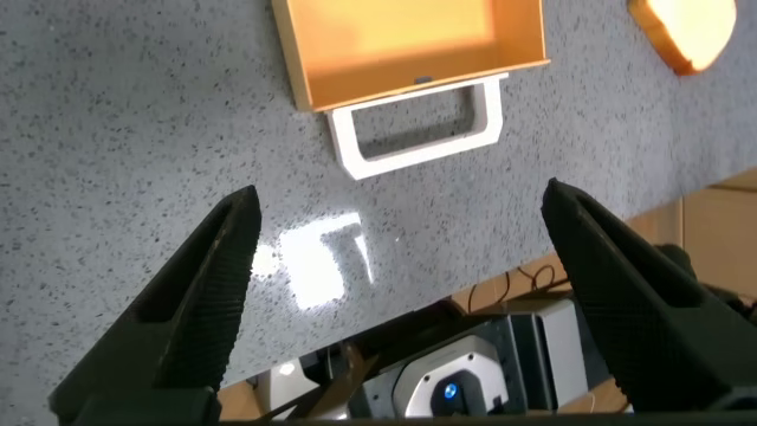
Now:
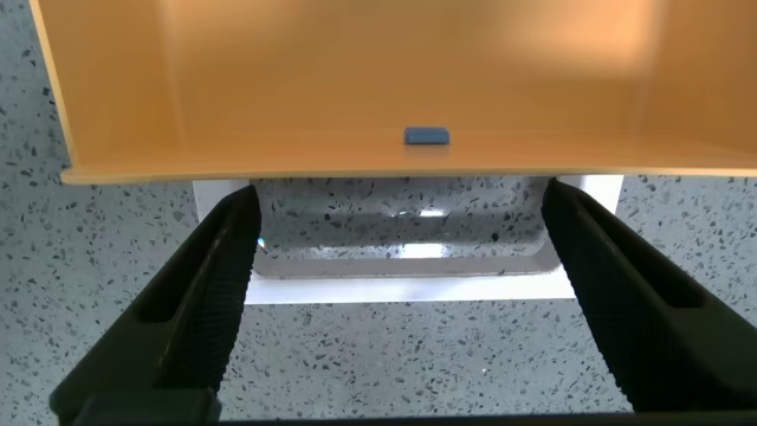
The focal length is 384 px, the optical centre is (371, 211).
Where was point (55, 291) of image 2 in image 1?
hidden
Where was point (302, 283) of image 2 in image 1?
[385, 160]
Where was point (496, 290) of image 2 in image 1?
[465, 145]
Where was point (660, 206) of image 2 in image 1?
[517, 102]
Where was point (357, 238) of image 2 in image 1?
[391, 148]
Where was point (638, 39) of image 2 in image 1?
[486, 29]
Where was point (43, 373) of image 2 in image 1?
hidden
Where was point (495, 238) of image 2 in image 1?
[453, 134]
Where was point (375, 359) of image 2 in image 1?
[412, 217]
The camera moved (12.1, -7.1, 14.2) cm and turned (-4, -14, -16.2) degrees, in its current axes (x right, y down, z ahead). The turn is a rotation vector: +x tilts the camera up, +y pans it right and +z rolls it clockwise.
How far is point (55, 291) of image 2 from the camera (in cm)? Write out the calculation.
Same point in image 1: hidden, so can't triangulate
Depth by eye ≈ 17.5 cm
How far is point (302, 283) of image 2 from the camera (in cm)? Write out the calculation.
Same point in image 1: (385, 160)
Lens distortion: small
Without the rotation = (385, 160) rotated by (4, 14, 16.2) degrees = (500, 150)
Disparity in x = 500 - 302 = 198 px
Pixels from centre = 500 - 371 = 129 px
Depth = (focal length · move right - pixels from centre · move ahead) / disparity = (384 · 12.1 - 129 · 14.2) / 198 = (4646.4 - 1831.8) / 198 = 2814.6 / 198 = 14.2 cm
